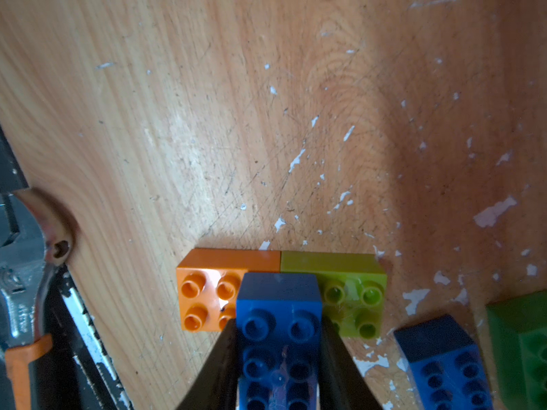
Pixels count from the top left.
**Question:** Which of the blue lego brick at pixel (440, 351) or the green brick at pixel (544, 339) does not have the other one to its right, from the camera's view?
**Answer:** the green brick

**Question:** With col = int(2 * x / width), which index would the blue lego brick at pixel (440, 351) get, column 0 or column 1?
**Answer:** column 1

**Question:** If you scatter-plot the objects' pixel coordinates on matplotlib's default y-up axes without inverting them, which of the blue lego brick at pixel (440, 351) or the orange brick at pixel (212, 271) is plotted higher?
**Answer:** the blue lego brick

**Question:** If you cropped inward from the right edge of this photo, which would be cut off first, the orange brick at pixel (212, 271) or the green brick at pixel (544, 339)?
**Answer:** the green brick

